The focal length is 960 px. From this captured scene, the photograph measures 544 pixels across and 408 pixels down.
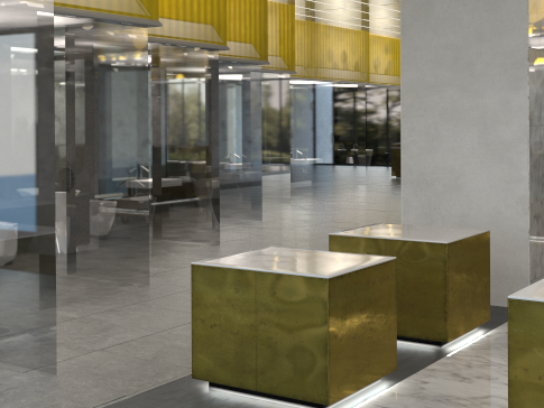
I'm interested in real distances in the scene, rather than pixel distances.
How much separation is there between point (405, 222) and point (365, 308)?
551 centimetres

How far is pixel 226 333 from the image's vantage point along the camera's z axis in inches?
344

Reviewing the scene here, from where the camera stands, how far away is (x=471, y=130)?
1389cm

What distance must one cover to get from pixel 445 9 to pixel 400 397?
654 cm

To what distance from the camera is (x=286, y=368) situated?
27.9ft

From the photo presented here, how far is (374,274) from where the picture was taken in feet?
30.1

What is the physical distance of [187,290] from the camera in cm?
1409

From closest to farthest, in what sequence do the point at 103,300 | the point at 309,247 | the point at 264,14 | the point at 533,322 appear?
1. the point at 533,322
2. the point at 103,300
3. the point at 309,247
4. the point at 264,14

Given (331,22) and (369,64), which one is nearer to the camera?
(331,22)

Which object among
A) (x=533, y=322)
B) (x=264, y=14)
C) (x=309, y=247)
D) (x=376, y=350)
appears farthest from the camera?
(x=264, y=14)

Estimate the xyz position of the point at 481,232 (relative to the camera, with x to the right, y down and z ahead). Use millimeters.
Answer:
(2271, 297, 12026)

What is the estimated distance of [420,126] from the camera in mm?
14178

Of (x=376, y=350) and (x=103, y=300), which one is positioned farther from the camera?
(x=103, y=300)

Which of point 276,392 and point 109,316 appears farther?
point 109,316

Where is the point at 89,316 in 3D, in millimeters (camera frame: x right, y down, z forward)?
(-2250, 1423, 11934)

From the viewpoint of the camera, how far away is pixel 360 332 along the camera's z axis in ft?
29.3

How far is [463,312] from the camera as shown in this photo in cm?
1150

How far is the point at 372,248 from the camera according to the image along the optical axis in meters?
11.3

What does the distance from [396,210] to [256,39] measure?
7.11 metres

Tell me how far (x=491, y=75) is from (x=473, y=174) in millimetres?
1322

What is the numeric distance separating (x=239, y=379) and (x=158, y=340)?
232 centimetres

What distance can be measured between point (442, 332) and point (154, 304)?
12.3ft

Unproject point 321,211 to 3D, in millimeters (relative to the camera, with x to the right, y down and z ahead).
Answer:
(1224, 174, 27488)
